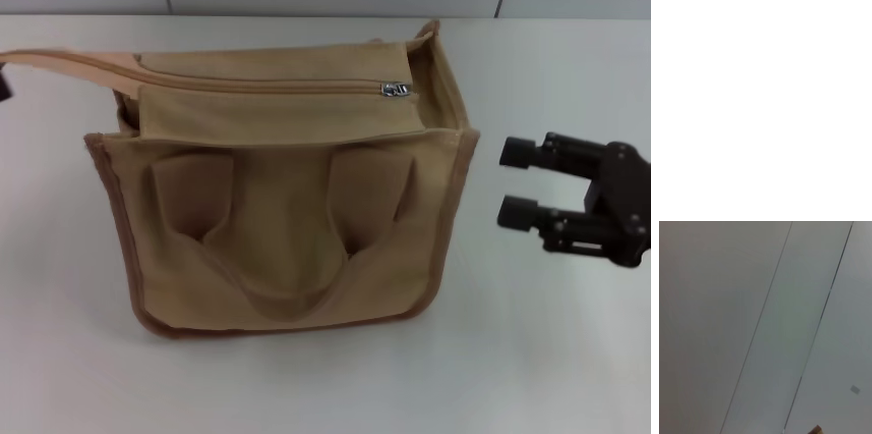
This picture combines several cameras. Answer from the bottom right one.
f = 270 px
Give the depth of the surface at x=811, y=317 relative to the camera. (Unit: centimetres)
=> Roughly 97.1 centimetres from the viewpoint.
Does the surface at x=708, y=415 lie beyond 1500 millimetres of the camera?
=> No
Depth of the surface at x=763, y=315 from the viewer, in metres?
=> 0.683 metres, roughly.
